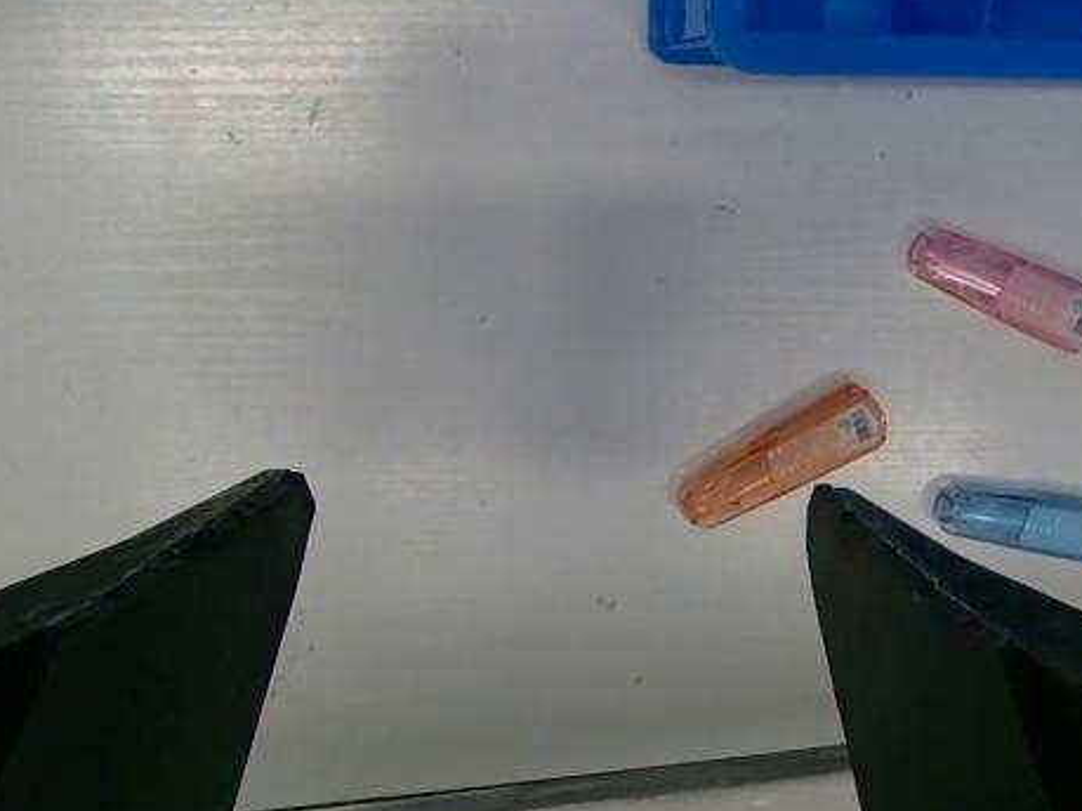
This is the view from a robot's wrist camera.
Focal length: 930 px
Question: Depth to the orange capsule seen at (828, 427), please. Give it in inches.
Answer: Around 13.8 inches.

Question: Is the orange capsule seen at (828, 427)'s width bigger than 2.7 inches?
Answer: No.

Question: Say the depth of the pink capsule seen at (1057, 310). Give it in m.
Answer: Looks like 0.354 meters.

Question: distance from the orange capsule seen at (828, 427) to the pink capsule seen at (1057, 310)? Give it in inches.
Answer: Around 3.9 inches, point to point.

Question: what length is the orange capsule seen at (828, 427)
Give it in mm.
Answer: It measures roughly 85 millimeters.

